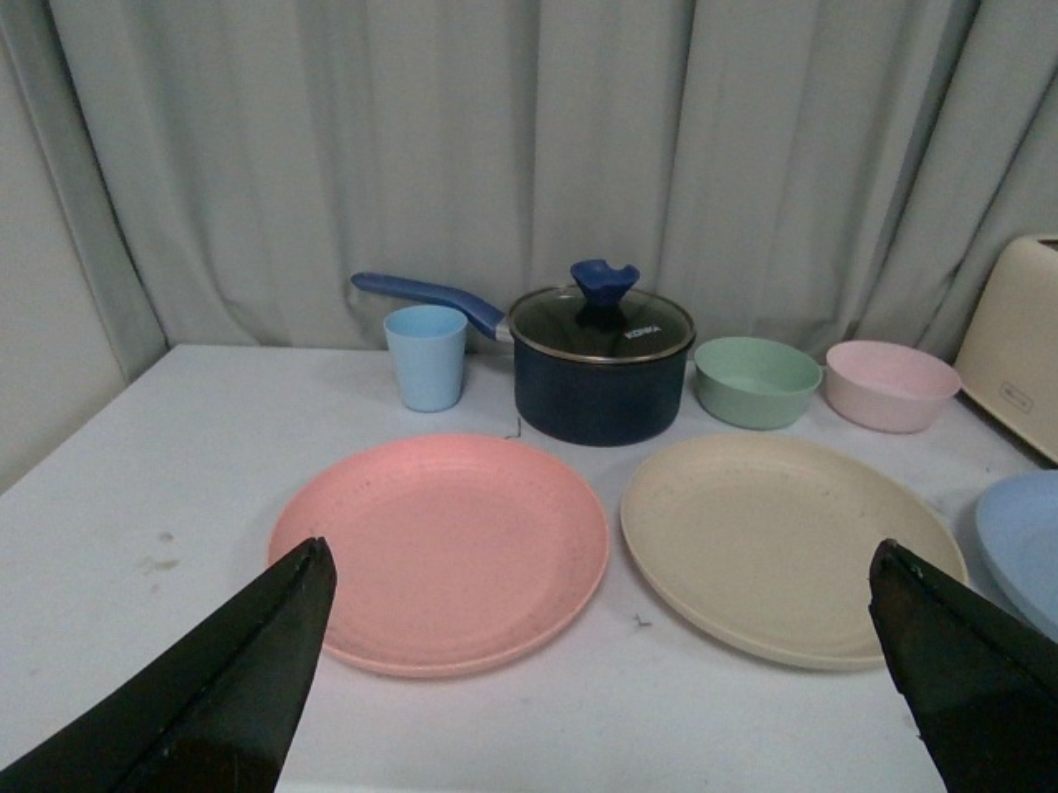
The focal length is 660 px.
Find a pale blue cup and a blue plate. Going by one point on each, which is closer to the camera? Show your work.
Pale blue cup: pixel (424, 334), depth ~ 63.5 cm
Blue plate: pixel (1019, 504), depth ~ 49.9 cm
Depths: 49.9 < 63.5
Closer to the camera: blue plate
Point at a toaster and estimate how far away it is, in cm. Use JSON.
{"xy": [1009, 354], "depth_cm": 60.5}
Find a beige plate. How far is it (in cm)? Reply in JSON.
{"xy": [754, 532], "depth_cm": 48.0}
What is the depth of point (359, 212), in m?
0.630
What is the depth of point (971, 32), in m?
0.537
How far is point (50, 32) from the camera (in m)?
0.544
